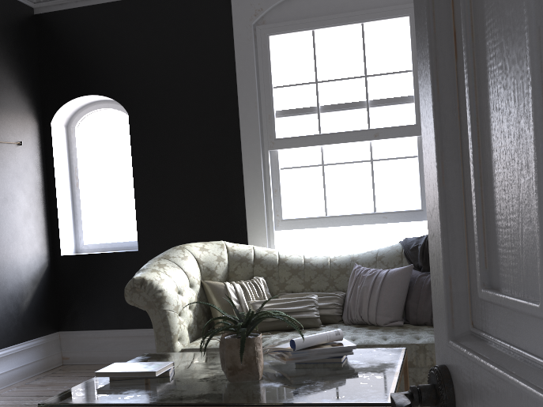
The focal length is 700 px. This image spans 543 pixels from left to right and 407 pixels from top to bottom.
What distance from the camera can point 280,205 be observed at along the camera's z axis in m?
6.30

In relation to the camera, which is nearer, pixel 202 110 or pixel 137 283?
pixel 137 283

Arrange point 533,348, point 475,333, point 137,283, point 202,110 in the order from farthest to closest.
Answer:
1. point 202,110
2. point 137,283
3. point 475,333
4. point 533,348

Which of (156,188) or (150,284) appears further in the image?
(156,188)

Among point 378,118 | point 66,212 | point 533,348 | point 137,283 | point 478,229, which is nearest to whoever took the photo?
point 533,348

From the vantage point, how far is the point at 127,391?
2947mm

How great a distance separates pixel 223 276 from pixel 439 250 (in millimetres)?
4719

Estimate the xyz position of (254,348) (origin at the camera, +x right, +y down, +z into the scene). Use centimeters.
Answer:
(-7, 63, 299)

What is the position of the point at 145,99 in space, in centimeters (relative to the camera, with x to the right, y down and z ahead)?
(-120, -98, 668)

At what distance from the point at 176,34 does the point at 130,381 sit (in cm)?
421

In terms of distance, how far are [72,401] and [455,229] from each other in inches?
91.6

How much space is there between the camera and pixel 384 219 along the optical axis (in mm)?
6081

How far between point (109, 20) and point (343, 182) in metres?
2.74

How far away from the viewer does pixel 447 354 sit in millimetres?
931

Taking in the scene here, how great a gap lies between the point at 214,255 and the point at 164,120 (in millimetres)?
1673

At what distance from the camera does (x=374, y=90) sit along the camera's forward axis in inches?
240

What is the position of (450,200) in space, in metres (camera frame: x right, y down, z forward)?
(0.23, 0.00, 0.91)

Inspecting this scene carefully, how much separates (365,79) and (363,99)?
17cm

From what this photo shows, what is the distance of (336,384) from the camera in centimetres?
284

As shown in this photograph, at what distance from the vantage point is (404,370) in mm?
3531

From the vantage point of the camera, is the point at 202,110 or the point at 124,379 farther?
the point at 202,110

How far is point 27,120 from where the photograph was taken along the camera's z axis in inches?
263

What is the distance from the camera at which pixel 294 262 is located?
5.67m
